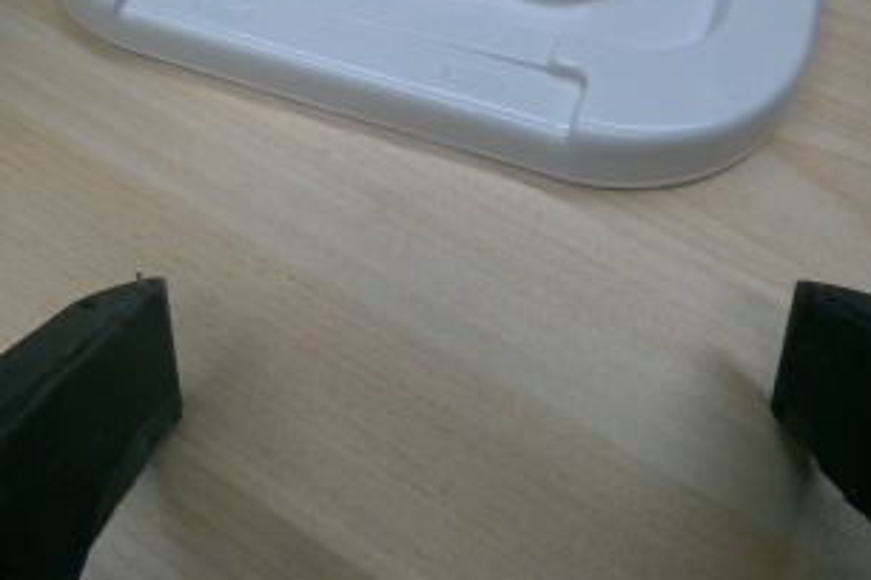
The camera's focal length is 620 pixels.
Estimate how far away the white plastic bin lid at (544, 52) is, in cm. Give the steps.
Actual size ≈ 13.1 cm
Endpoints: (140, 52), (806, 52)
Size in pixels = 806 - 140 = 666 px
Depth = focal length · actual size / size in pixels = 620 · 13.1 / 666 = 12.2 cm
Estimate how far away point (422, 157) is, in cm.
11.8
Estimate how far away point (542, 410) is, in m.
0.096
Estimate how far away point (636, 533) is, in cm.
8.8
